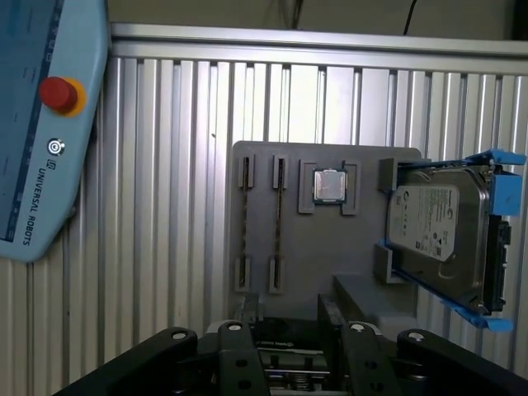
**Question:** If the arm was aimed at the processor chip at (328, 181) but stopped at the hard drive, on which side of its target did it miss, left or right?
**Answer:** right

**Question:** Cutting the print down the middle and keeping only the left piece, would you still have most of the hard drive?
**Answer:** no

